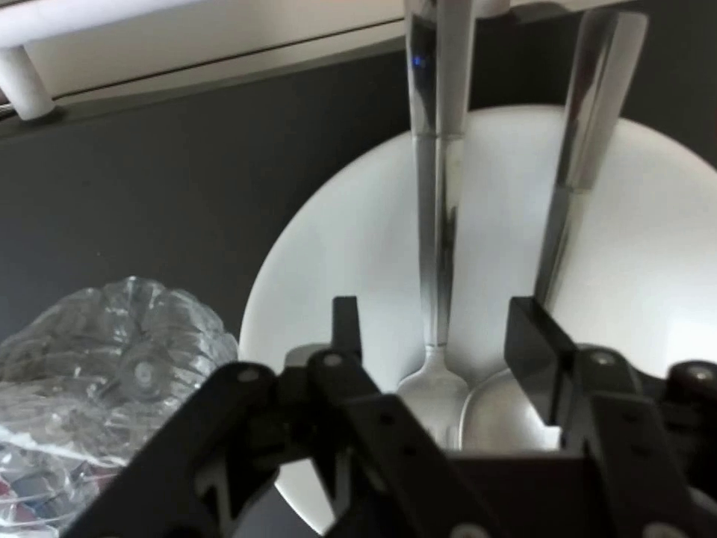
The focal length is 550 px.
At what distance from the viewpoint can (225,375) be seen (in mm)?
116

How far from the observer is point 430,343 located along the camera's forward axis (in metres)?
0.179

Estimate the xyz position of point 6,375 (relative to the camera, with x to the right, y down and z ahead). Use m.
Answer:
(-0.091, 0.028, 0.138)

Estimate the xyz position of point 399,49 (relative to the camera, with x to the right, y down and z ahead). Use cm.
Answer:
(1.2, -6.6, 16.5)

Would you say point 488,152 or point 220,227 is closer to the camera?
point 488,152

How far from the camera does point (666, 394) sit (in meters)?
0.122

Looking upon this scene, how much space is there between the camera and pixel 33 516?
157 millimetres

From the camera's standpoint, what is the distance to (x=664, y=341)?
0.590 feet

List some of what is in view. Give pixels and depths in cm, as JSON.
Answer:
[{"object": "silver fork", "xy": [438, 224], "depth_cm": 15.9}, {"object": "silver spoon", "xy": [594, 122], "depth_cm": 14.8}, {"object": "white plate", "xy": [691, 261], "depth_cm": 16.5}]

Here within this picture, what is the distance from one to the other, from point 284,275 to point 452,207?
0.054m

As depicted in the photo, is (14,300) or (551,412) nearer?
(551,412)

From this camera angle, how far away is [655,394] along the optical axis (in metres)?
0.123

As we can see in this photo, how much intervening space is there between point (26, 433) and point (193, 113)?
0.101 meters

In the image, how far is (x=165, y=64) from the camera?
0.359m

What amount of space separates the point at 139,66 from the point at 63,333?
281 mm

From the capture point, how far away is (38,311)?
0.192 m

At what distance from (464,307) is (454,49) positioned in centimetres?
7.9

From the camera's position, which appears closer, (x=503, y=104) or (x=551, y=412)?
(x=551, y=412)
